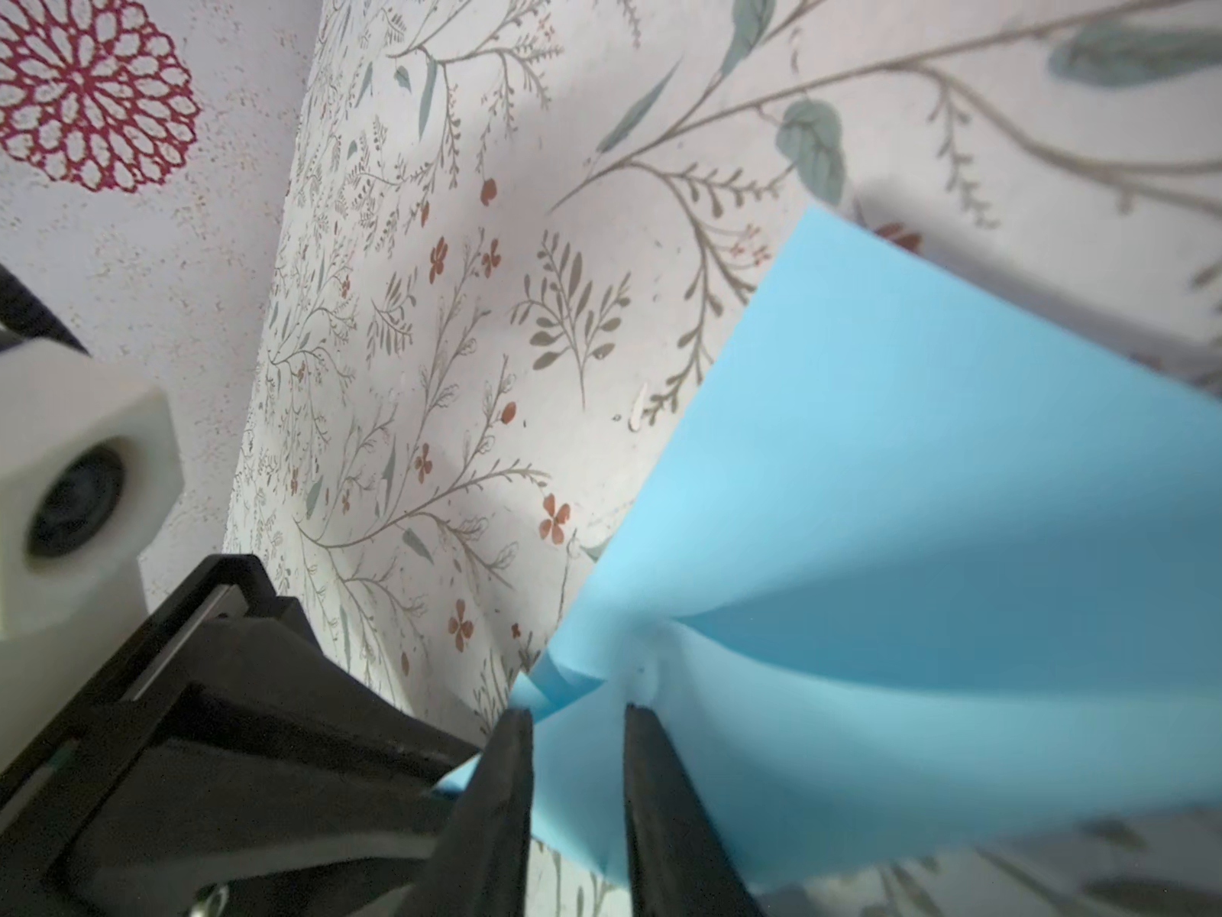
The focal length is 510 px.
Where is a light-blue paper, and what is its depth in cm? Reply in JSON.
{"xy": [947, 597], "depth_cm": 6.8}
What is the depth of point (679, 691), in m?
0.096
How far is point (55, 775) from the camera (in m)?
0.099
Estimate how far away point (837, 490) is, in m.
0.080
